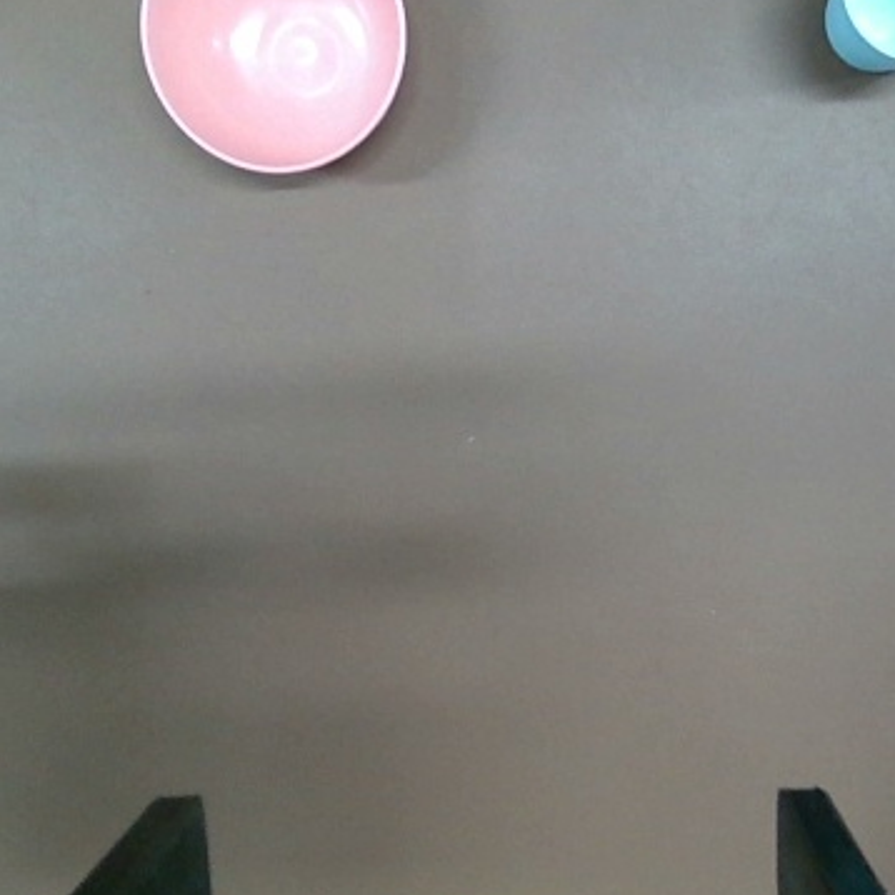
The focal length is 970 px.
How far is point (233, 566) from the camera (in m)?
0.589
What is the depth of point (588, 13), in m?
0.518
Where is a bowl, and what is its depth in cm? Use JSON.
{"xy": [273, 8], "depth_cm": 51.3}
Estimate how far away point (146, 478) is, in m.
0.580
